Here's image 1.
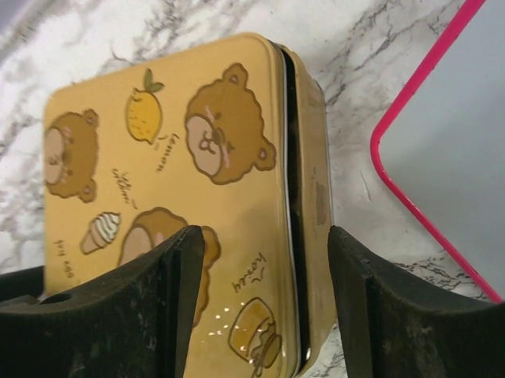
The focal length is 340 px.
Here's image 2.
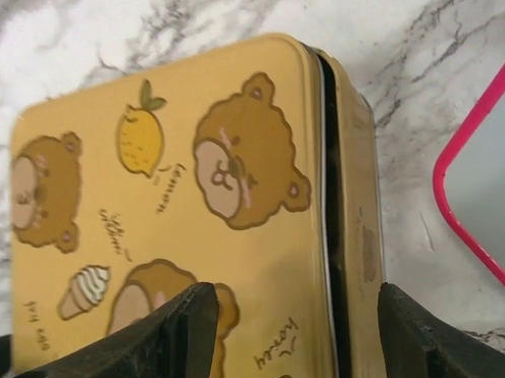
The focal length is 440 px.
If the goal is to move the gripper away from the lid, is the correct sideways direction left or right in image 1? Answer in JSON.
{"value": "right"}
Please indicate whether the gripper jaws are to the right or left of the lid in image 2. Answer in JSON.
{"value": "right"}
